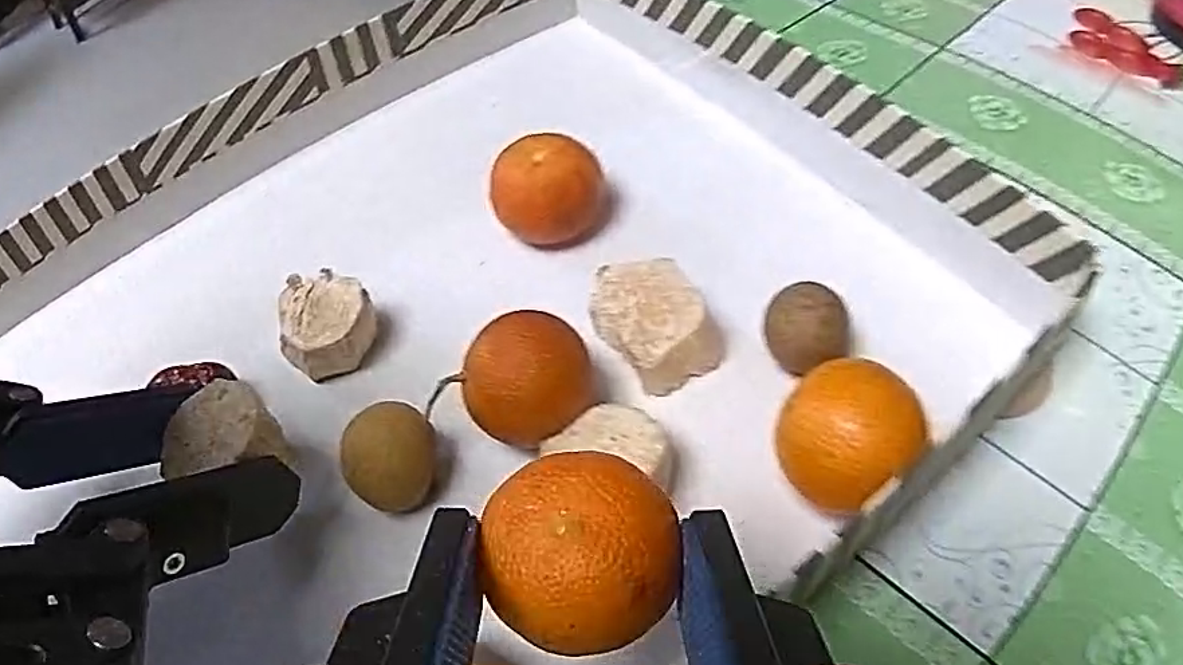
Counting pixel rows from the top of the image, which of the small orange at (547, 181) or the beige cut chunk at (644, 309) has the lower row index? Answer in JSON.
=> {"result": "the small orange"}
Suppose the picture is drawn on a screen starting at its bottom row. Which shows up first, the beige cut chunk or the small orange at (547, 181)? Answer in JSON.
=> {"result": "the beige cut chunk"}
